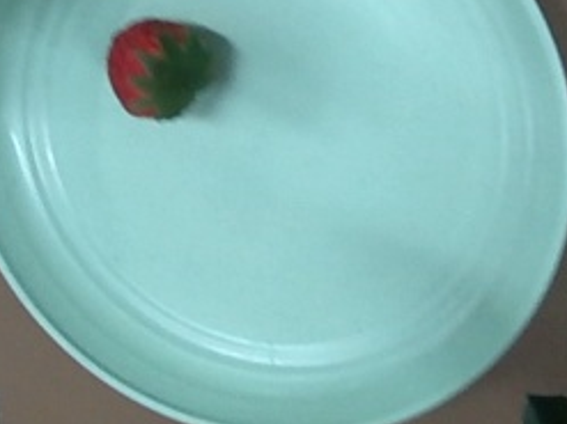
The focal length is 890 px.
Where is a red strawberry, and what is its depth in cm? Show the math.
Pixel: (159, 63)
Opposite edges: (109, 68), (212, 68)
Apparent size = 212 - 109 = 103 px
Actual size ≈ 3.2 cm
Distance = focal length · actual size / apparent size = 890 · 3.2 / 103 = 27.7 cm
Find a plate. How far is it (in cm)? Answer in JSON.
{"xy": [297, 260], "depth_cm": 30.2}
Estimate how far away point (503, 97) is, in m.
0.265
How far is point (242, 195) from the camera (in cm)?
30.1
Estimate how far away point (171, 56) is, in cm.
26.9
